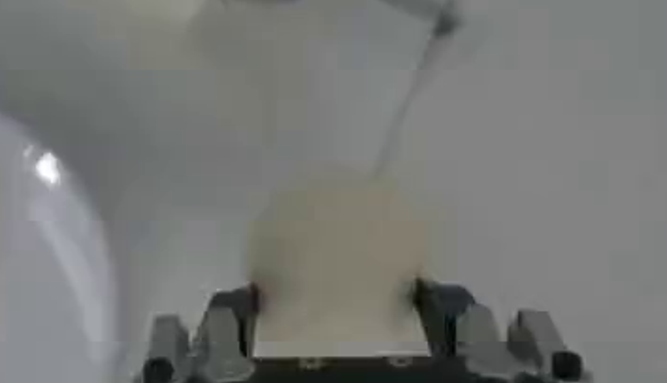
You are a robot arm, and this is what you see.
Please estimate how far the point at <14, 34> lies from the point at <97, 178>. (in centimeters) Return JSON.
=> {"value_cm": 9.7}
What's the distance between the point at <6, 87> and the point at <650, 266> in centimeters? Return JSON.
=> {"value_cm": 42.8}
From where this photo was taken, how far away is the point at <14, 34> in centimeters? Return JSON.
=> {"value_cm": 34.5}
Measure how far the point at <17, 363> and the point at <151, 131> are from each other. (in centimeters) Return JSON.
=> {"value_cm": 16.1}
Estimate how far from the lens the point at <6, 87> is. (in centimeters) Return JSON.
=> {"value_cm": 34.5}
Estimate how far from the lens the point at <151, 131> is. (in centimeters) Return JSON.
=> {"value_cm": 39.5}
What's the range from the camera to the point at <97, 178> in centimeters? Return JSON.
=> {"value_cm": 38.0}
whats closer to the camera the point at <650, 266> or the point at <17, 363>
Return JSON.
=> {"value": "point at <17, 363>"}
